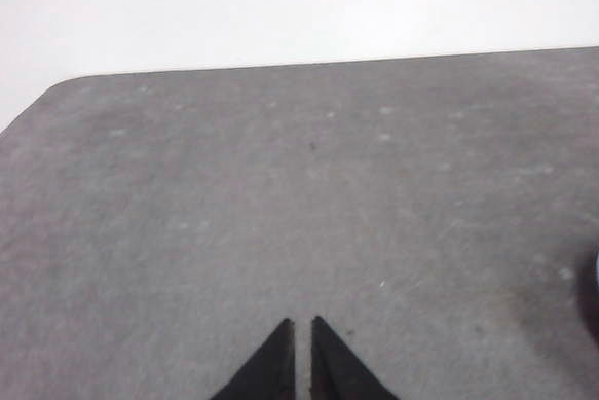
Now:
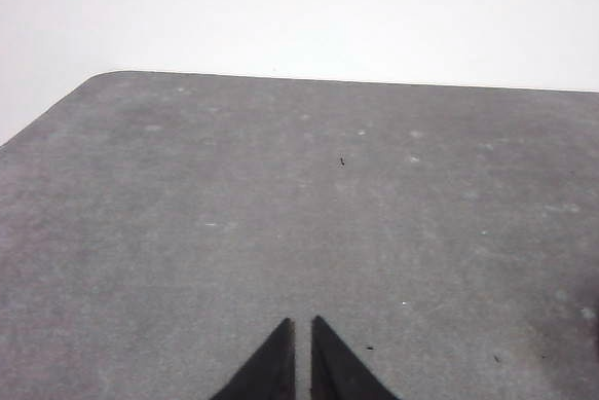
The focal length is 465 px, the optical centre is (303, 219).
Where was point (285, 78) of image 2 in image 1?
[250, 67]
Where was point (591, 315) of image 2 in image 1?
[569, 275]
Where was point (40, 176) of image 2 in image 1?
[4, 194]
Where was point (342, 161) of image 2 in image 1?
[313, 147]
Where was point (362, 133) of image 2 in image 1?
[331, 115]
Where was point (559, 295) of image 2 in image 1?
[536, 259]
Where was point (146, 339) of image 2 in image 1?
[123, 350]
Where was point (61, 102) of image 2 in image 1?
[21, 115]
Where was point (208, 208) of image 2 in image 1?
[179, 208]
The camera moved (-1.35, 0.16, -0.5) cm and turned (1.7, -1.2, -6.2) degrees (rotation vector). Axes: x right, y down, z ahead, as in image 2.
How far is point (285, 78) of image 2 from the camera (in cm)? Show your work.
Same point in image 1: (250, 67)
Lens distortion: small
With the camera's turn undone = (250, 67) rotated by (-1.7, 1.2, 6.2) degrees = (276, 78)
Disparity in x = 276 - 285 = -9 px, too small to triangulate
Depth by eye ~ 71.9 cm
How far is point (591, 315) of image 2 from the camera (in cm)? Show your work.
Same point in image 1: (569, 275)
Lens distortion: small
With the camera's turn undone = (569, 275) rotated by (-1.7, 1.2, 6.2) degrees = (575, 319)
Disparity in x = 575 - 591 = -16 px
Pixels from centre = 575 - 303 = 272 px
Depth = (focal length * move right - pixels from centre * move ahead) / disparity = (465 * (-1.35) - 272 * (-0.5)) / (-16) = (-627.75 - (-136)) / (-16) = -491.75 / (-16) = 30.7 cm
